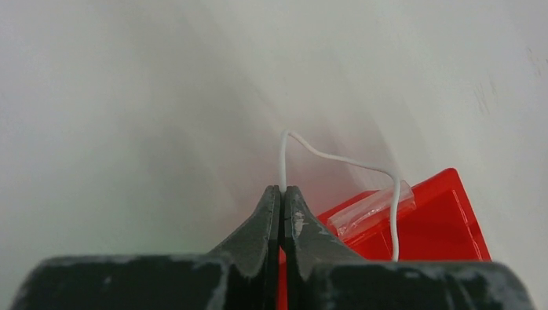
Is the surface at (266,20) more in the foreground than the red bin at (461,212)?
no

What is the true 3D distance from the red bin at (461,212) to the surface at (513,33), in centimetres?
24.3 centimetres

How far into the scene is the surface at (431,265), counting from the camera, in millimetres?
33 millimetres

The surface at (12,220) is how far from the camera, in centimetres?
17.4 centimetres

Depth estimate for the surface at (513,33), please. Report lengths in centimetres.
31.1 centimetres

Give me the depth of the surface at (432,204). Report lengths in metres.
0.175 metres

